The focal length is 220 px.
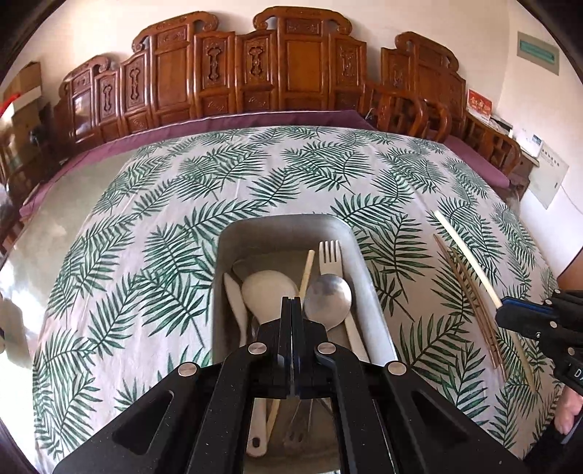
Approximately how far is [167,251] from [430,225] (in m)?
0.370

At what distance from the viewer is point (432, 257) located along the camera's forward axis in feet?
0.834

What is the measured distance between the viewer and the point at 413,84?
92.6 cm

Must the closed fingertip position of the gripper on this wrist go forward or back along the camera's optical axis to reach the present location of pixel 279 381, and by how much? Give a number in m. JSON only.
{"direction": "back", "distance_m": 0.062}

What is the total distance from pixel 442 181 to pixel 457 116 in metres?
1.270

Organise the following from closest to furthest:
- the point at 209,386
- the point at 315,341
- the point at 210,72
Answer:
the point at 209,386 < the point at 315,341 < the point at 210,72

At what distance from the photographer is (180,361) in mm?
166

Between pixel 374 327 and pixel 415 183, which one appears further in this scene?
pixel 415 183

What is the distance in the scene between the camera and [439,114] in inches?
23.74

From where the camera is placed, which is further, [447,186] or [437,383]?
[447,186]

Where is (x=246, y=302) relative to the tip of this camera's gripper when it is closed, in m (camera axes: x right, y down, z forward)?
(-0.038, 0.011, 0.053)

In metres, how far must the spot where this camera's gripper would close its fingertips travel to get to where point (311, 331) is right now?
0.036

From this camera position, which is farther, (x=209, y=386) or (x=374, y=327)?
(x=374, y=327)

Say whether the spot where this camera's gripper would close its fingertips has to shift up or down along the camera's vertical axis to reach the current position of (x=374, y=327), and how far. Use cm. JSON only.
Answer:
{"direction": "down", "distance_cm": 2.6}

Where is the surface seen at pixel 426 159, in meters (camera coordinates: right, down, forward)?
(0.342, -0.224, 0.461)

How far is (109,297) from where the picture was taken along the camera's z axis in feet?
0.650

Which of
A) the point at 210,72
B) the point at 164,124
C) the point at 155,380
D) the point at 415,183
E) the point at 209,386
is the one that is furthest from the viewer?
the point at 164,124

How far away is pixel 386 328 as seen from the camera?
0.140m

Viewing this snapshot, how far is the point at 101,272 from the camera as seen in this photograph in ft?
0.719

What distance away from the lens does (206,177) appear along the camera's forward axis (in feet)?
1.170

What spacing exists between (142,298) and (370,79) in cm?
138.2

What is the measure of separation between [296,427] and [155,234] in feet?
0.920

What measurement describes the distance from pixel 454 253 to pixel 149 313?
392 millimetres

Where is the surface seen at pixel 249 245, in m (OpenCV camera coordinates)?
(-0.042, -0.002, 0.223)

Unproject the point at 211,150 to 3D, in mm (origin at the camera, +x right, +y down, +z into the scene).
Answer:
(-171, -211, 429)

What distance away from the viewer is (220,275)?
179 millimetres

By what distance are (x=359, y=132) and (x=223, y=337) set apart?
1.913 feet
